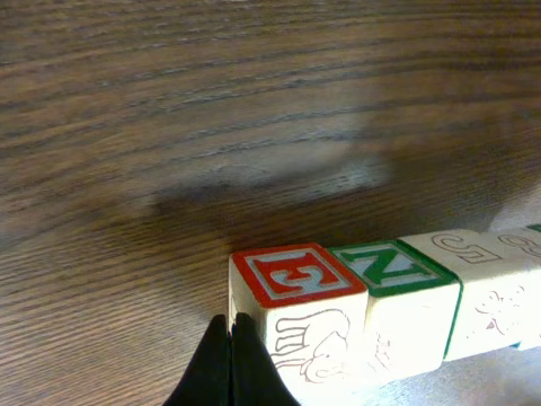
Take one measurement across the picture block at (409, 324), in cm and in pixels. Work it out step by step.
Actual size: about 4.0 cm
Edge pixels: (387, 241), (422, 372)
Apparent size = sqrt((422 - 387)^2 + (372 - 241)^2) = 136 px
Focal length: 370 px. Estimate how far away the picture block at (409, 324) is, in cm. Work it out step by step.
Distance from the camera = focal length * actual size / apparent size = 370 * 4.0 / 136 = 10.9 cm
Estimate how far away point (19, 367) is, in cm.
9.6
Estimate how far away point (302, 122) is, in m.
0.11
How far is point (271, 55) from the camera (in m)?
0.10
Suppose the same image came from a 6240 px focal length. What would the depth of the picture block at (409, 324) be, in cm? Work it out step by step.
Distance from the camera = focal length * actual size / apparent size = 6240 * 4.0 / 136 = 183.5 cm
